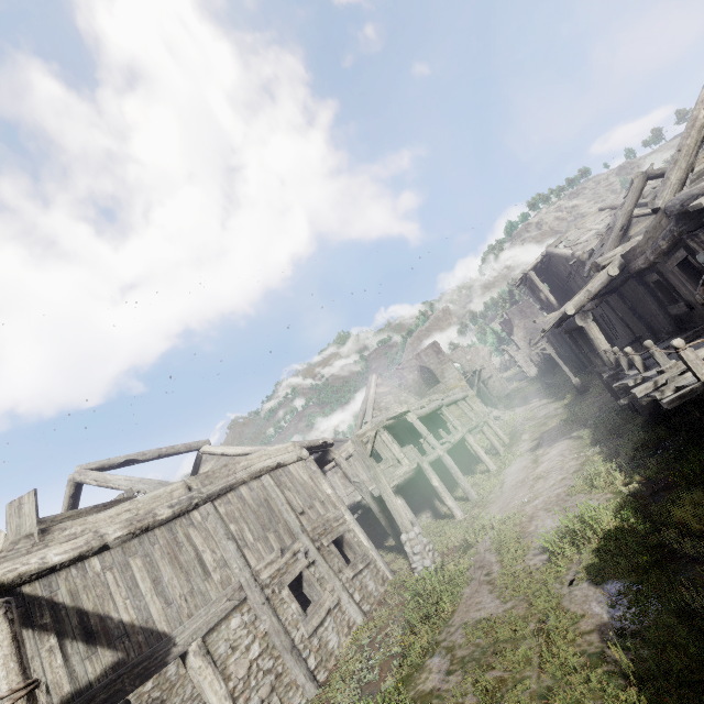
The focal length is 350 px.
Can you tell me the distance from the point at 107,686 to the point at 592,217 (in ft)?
117

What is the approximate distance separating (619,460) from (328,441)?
1016 centimetres

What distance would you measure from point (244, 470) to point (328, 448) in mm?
4977

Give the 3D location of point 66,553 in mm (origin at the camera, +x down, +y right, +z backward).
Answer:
(3815, -5395, -6652)

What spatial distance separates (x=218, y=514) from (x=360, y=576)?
5.23 m

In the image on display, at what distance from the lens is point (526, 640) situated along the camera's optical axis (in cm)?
543

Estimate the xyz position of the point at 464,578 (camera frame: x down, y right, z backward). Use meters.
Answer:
(5.43, 2.71, -8.46)

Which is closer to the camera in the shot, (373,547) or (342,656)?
(342,656)

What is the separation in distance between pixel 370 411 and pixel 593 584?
15.4m

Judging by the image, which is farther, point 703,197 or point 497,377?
point 497,377

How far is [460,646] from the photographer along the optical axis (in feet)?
20.4

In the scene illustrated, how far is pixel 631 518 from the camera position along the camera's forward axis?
279 inches

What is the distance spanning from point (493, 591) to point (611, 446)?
26.9ft

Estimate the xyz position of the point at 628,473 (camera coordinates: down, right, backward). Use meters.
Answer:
(3.18, 7.23, -9.20)

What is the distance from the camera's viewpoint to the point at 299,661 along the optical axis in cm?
818

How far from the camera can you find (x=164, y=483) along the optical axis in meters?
9.81

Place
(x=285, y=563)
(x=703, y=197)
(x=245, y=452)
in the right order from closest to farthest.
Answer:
(x=703, y=197), (x=285, y=563), (x=245, y=452)

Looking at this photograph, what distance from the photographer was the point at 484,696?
4887mm

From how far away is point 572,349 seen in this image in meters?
36.3

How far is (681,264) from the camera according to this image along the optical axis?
922 cm

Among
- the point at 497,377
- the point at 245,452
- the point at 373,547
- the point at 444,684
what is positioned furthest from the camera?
the point at 497,377

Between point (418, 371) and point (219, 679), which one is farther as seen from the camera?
point (418, 371)

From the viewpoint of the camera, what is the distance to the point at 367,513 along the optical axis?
18.3 m
